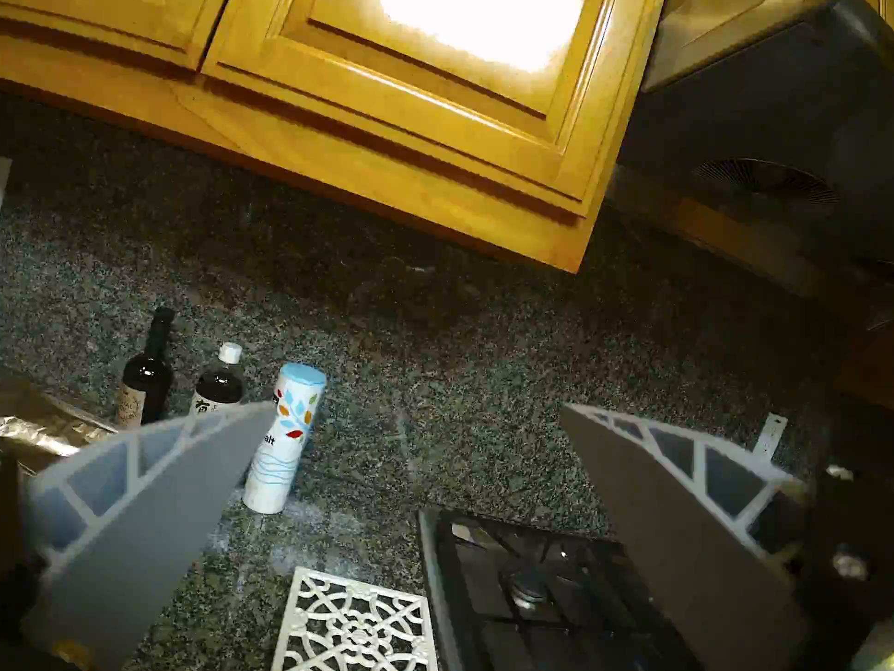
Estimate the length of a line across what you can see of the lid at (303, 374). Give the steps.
True size ~ 6.5 cm
Edges: (282, 366), (325, 383)
Size in pixels = sqrt((325 - 282)**2 + (383 - 366)**2) = 46 px
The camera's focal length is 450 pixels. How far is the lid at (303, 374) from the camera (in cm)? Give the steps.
Distance = focal length * true size / size in pixels = 450 * 6.5 / 46 = 63.6 cm
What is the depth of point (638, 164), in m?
0.664
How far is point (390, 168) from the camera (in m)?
0.449
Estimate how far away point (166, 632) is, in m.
0.370
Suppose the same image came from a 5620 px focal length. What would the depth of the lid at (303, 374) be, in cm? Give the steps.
Distance = focal length * true size / size in pixels = 5620 * 6.5 / 46 = 794.1 cm
